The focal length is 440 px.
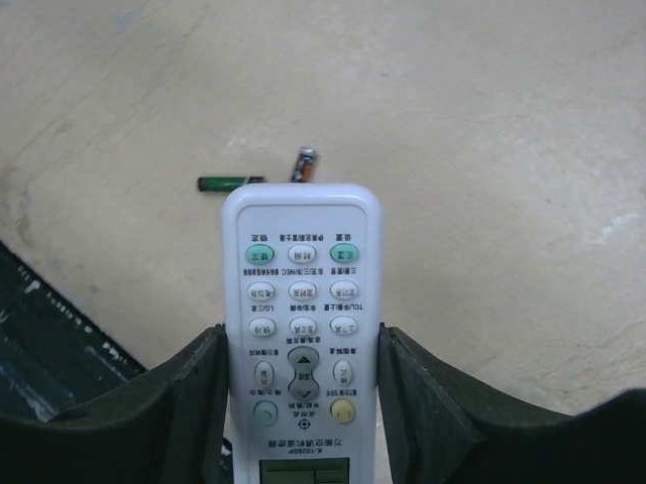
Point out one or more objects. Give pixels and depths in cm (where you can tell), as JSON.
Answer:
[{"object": "dark battery", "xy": [305, 163], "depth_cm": 26.2}, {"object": "remote control", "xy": [302, 303], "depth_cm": 13.2}, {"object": "green battery", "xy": [228, 183]}]

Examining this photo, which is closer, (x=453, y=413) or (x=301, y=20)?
(x=453, y=413)

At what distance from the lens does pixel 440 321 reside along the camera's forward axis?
24.9 centimetres

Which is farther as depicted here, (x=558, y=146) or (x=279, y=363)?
(x=558, y=146)

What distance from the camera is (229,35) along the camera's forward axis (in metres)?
0.284

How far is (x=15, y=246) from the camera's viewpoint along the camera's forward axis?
0.991ft

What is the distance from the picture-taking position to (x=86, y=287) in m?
0.290

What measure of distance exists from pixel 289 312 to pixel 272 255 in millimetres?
18

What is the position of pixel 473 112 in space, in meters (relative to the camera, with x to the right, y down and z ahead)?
(0.086, -0.074, 0.254)

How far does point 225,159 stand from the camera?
0.913ft

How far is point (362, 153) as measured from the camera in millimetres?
263

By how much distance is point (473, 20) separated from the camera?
0.258 metres

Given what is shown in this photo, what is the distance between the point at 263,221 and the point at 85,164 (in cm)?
22.8

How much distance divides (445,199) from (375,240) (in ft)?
0.447

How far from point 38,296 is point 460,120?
0.298 metres

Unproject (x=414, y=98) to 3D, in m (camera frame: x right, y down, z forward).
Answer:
(0.054, -0.085, 0.260)

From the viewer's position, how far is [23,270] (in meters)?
0.298

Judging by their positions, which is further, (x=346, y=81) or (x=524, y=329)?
(x=346, y=81)
